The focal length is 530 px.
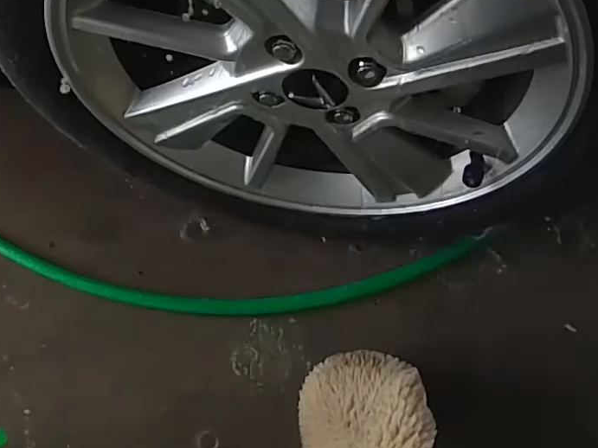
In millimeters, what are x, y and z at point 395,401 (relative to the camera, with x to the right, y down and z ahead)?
(106, 182, 524)

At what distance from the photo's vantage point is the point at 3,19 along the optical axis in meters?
0.365

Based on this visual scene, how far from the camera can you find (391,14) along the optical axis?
39.1 cm

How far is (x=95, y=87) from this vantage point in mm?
476

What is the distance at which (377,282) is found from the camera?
2.246ft

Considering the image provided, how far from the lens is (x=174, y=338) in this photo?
680 mm

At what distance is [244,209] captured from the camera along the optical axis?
0.738 m

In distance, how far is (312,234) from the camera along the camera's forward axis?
0.707 metres

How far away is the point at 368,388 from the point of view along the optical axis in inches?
22.06

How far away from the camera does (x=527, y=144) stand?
18.57 inches
